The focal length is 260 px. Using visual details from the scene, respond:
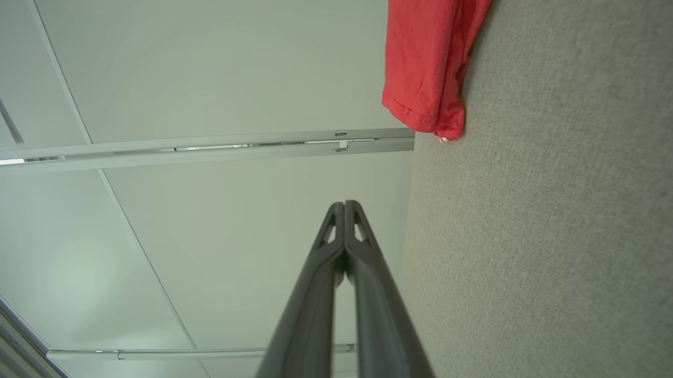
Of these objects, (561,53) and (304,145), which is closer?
(561,53)

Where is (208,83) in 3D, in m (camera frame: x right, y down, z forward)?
(-0.286, -0.229, 0.569)

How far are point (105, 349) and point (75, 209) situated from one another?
2.294ft

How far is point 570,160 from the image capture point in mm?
127

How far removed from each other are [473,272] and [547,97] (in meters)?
0.146

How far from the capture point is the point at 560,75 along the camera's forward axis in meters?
0.127

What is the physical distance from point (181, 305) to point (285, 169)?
2.163 ft

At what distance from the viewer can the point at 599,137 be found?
4.43 inches

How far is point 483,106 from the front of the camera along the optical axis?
0.187 meters

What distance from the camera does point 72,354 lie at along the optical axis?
0.997 m

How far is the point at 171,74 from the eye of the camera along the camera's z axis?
55.2 centimetres

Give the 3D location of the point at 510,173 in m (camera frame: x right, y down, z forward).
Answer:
(0.113, -0.008, 0.167)

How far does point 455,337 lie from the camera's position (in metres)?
0.259

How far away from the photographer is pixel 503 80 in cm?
16.5

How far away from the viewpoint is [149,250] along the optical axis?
30.85 inches

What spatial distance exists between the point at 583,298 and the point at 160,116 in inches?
29.34

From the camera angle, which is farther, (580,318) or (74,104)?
(74,104)

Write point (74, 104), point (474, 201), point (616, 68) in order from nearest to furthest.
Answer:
point (616, 68)
point (474, 201)
point (74, 104)

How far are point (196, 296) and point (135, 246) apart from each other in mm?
260

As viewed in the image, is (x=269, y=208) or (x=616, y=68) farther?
(x=269, y=208)

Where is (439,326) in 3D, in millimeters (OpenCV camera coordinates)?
(119, 163, 296)

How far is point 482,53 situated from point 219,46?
21.22 inches

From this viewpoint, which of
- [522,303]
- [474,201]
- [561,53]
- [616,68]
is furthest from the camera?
[474,201]
